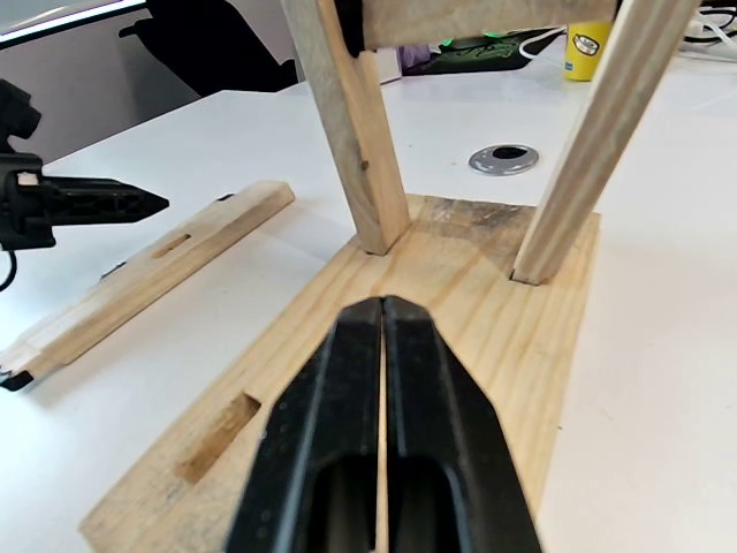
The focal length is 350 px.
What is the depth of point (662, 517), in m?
0.112
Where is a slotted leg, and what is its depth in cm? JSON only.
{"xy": [648, 31], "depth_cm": 10.0}
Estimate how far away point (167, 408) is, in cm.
18.8
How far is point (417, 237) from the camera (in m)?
0.210
